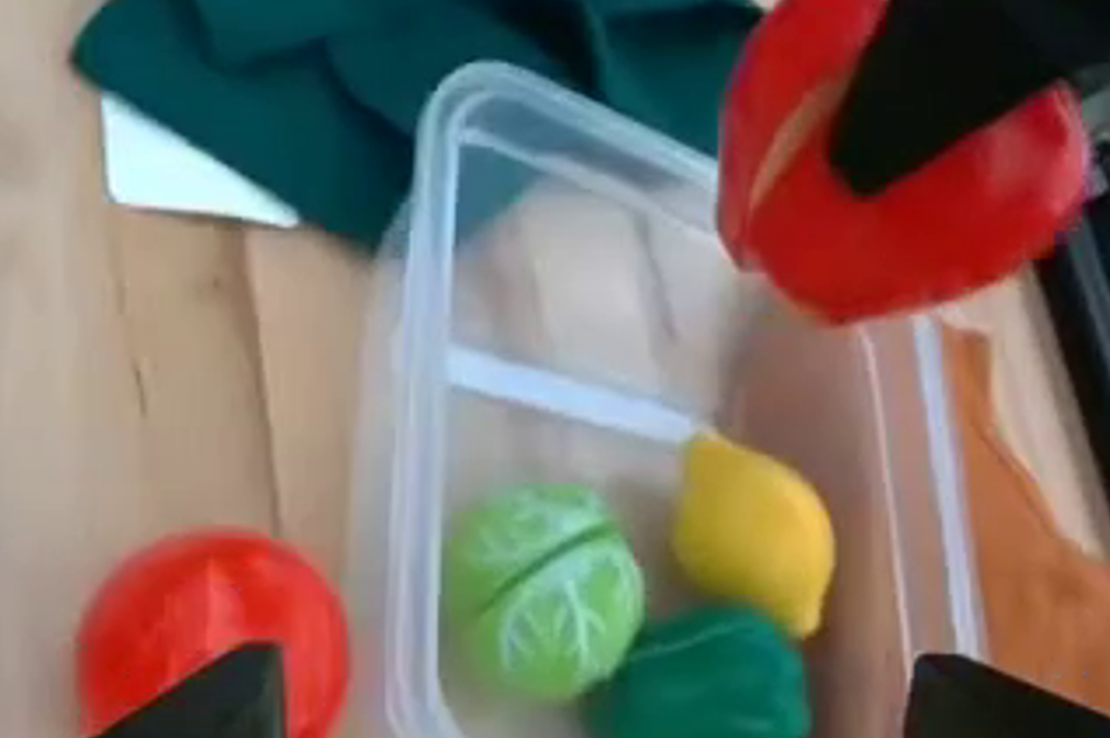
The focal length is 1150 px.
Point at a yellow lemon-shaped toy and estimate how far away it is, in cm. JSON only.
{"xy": [754, 536], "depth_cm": 30.7}
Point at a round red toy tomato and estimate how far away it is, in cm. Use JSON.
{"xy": [218, 589], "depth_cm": 21.5}
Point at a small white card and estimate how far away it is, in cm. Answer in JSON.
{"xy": [162, 176], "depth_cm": 28.4}
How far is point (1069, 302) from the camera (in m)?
0.511
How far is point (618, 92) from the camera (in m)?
0.364
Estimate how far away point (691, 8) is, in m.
0.378
